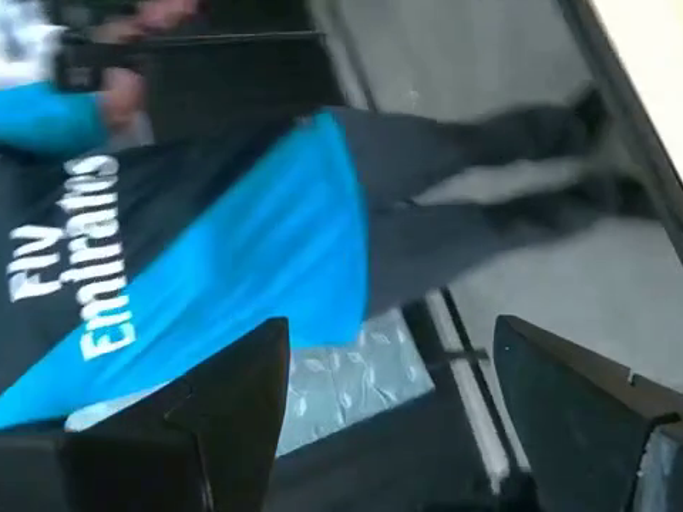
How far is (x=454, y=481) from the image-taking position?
1881mm

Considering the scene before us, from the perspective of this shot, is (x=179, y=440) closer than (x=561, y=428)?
Yes

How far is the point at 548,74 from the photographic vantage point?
126.6 cm

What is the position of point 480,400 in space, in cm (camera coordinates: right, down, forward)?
(58.4, 60.7, 191.9)

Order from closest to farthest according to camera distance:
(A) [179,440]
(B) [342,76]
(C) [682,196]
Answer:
(A) [179,440]
(C) [682,196]
(B) [342,76]

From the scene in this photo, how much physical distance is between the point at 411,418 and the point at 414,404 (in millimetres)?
57

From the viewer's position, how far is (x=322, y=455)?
5.563ft

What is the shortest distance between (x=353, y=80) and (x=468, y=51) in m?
0.813

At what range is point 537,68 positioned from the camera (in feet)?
4.252

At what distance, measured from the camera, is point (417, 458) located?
183.6 cm

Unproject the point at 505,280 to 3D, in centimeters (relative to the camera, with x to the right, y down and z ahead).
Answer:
(58.0, 8.8, 160.8)

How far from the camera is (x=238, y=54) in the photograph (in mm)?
2109

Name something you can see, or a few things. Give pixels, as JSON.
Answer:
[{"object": "seated person", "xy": [77, 270]}]

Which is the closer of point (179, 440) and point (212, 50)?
point (179, 440)

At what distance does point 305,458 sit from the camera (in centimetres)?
167.0

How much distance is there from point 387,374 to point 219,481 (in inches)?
72.16

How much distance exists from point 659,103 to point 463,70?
1.409 metres

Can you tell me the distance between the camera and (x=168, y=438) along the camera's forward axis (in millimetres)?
54
